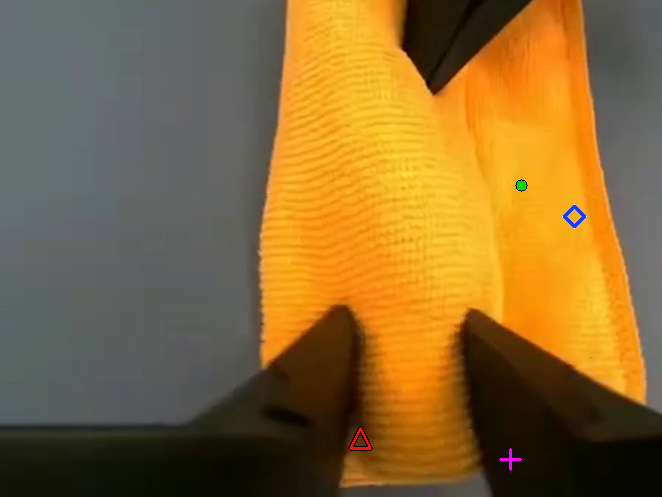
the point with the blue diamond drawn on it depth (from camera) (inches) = 5
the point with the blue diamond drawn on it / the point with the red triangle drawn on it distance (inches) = 3
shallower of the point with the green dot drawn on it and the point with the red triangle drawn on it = point with the red triangle drawn on it
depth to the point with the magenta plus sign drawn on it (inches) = 3
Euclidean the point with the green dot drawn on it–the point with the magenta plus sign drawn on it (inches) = 3
